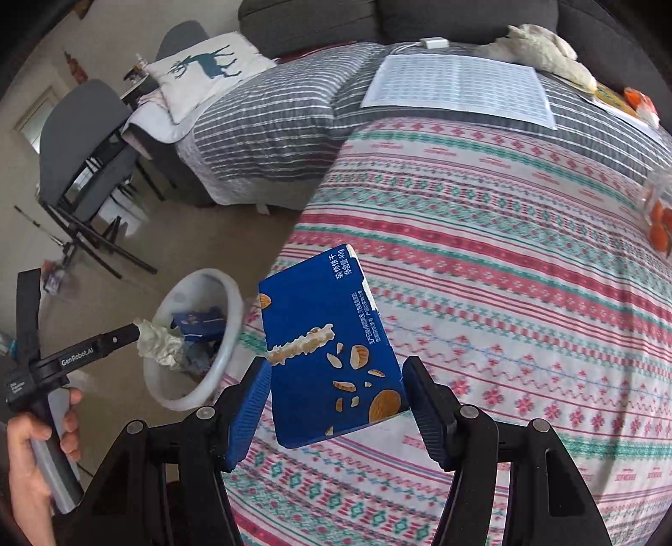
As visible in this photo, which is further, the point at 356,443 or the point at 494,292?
the point at 494,292

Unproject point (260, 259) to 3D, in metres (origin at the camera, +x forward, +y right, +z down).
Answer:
(0.722, -0.214, -0.042)

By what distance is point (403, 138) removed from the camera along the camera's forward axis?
0.312m

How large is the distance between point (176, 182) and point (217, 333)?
82.5cm

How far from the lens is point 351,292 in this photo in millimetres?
123

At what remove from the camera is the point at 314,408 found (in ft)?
0.318

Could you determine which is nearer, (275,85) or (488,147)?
(488,147)

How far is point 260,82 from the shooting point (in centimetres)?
51.6

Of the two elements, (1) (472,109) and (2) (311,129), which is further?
(2) (311,129)

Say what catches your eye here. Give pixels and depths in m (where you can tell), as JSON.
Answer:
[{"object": "grey striped quilt", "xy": [273, 124], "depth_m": 0.461}, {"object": "blue biscuit box", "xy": [332, 357], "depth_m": 0.107}, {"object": "bin", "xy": [196, 275], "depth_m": 0.322}, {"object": "printed sheet", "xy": [459, 86], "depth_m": 0.293}, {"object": "patterned tablecloth", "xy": [506, 294], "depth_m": 0.185}, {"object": "deer cushion", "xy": [205, 69]}]

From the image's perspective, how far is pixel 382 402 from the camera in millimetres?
92

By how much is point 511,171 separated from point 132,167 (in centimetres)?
109.1

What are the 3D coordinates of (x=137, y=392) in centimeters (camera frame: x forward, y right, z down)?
(61.0, -65.8, 37.4)

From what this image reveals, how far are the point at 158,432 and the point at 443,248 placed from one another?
238mm

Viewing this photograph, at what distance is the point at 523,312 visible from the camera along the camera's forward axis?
0.173 meters

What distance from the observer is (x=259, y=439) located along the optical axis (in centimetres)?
17.7

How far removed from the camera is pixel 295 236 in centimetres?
28.6
